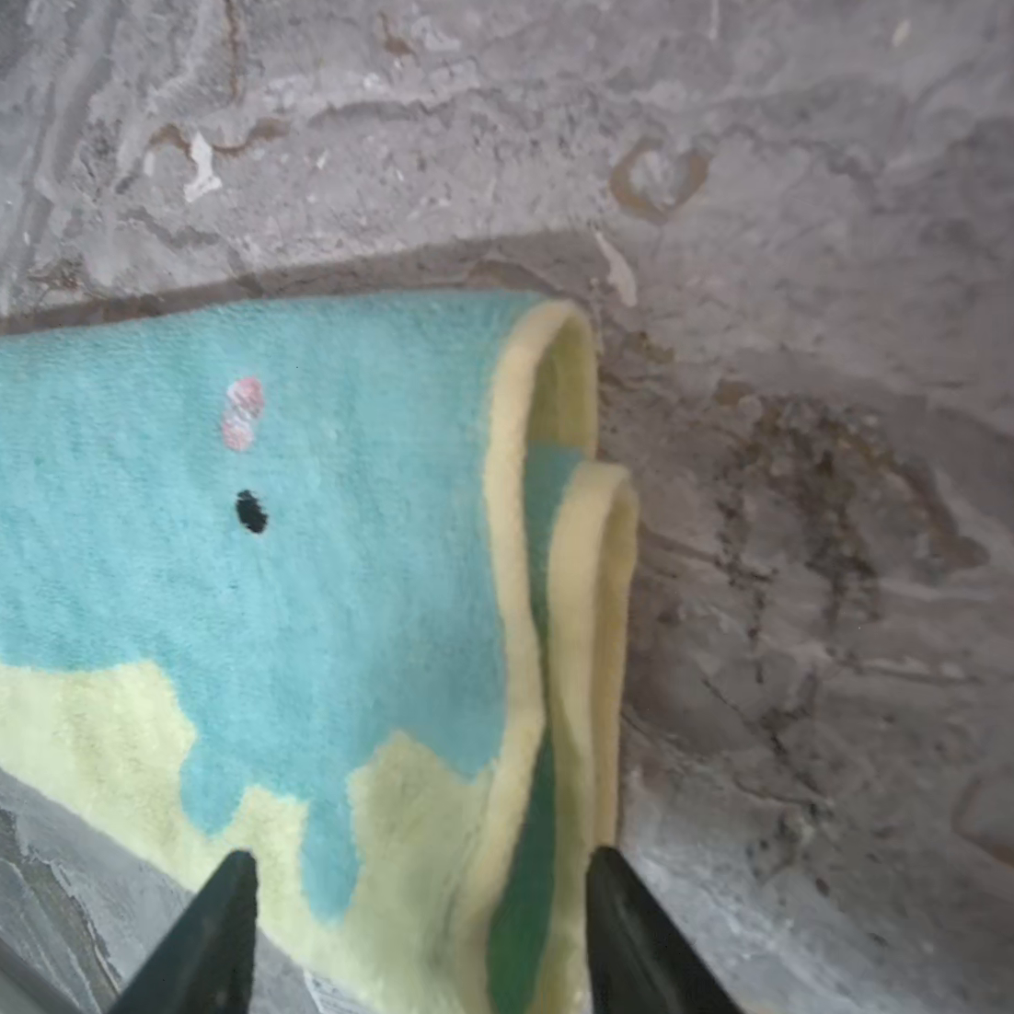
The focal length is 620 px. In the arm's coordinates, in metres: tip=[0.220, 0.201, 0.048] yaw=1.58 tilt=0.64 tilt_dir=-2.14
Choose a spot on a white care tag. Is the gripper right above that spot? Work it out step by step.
White care tag: at (336, 1012)
Spot straight below the gripper: (447, 845)
Offset right in the picture ≈ -0.047 m
Offset up in the picture ≈ -0.074 m
Picture right, in the arm's axes = (cos(yaw), sin(yaw)) = (cos(1.58), sin(1.58)) = (-0.009, 1.000)
Picture up, in the arm's axes = (-sin(yaw), cos(yaw)) = (-1.000, -0.009)
Move = offset right · picture right + offset up · picture up = -0.047 · (-0.009, 1.000) + (-0.074) · (-1.000, -0.009) = (0.074, -0.046) m
Target = tip + move = (0.220, 0.201) + (0.074, -0.046) = (0.294, 0.155) m
Length of the move = √(0.074² + (-0.046)²) = 0.087 m
Lined up (within 0.02 m)? 0.087 ≥ 0.02, so no
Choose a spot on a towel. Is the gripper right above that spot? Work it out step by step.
Towel: at (232, 556)
Spot straight below the gripper: (447, 845)
Offset right in the picture ≈ -0.054 m
Offset up in the picture ≈ 0.040 m
Picture right, in the arm's axes = (cos(yaw), sin(yaw)) = (cos(1.58), sin(1.58)) = (-0.009, 1.000)
Picture up, in the arm's axes = (-sin(yaw), cos(yaw)) = (-1.000, -0.009)
Move = offset right · picture right + offset up · picture up = -0.054 · (-0.009, 1.000) + 0.040 · (-1.000, -0.009) = (-0.040, -0.054) m
Target = tip + move = (0.220, 0.201) + (-0.040, -0.054) = (0.180, 0.147) m
Length of the move = √((-0.040)² + (-0.054)²) = 0.067 m
Lined up (within 0.02 m)? 0.067 ≥ 0.02, so no
